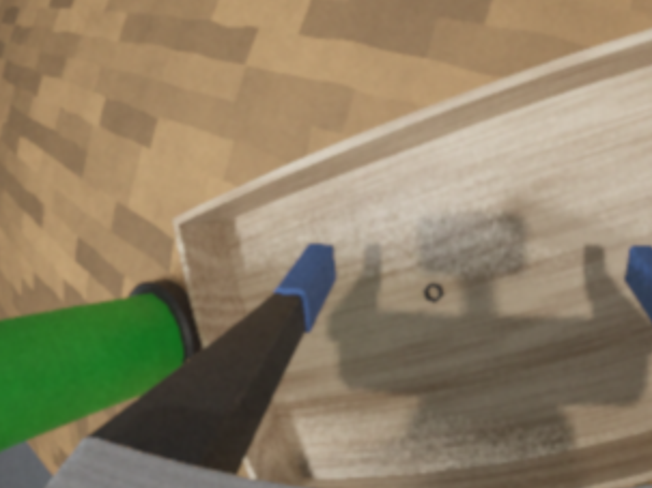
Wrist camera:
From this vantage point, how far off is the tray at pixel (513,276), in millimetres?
223 millimetres
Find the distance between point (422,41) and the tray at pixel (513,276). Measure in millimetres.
141 millimetres
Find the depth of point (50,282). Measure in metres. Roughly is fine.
0.48 metres
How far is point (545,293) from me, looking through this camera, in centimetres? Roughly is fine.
21 centimetres
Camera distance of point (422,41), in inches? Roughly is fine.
10 inches
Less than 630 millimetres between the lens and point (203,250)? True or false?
True
